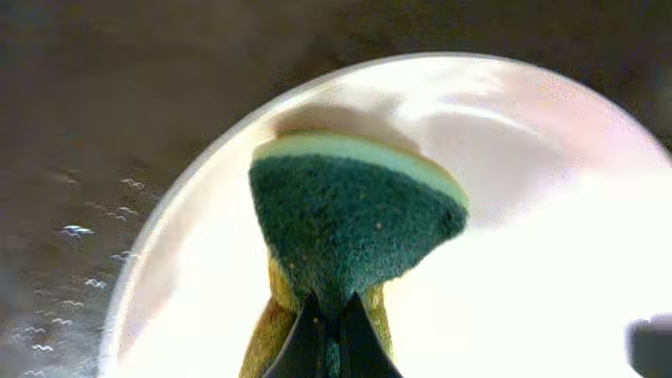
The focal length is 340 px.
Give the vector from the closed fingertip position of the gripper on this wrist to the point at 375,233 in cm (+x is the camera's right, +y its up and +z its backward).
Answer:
(1.2, 2.1, 0.0)

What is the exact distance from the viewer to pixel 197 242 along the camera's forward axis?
0.104 m

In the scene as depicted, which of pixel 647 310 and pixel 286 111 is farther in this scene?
pixel 647 310

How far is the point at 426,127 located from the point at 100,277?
0.113 meters

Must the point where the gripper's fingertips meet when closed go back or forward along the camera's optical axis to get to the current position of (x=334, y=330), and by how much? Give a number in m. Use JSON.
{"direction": "back", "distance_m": 0.017}

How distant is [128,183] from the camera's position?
4.14 inches

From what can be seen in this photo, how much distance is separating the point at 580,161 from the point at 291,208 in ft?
0.329

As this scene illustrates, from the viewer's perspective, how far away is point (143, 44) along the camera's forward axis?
10.1cm

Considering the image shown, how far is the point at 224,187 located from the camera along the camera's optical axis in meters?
0.102

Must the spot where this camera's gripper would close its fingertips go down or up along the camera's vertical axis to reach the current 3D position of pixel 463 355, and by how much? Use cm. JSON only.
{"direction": "down", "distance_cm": 2.5}

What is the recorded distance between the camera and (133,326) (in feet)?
0.351

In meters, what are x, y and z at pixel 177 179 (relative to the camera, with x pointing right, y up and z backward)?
(-0.050, 0.003, -0.107)

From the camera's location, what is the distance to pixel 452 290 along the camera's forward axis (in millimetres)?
118

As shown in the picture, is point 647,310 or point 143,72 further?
point 647,310

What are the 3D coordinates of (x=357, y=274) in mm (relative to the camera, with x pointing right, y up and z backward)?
(5, -23, -93)

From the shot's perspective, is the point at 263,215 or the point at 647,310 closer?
the point at 263,215

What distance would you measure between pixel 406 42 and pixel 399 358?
108 mm

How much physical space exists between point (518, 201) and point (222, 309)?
10.5cm

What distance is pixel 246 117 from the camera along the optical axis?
107 millimetres

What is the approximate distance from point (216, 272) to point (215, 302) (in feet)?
0.034

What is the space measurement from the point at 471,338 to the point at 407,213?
5.7cm

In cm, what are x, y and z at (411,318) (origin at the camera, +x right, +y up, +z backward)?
(2.6, -4.5, -11.8)

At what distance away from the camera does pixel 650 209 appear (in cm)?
12.0

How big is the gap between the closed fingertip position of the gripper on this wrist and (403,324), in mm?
36

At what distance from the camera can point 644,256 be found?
4.78 inches
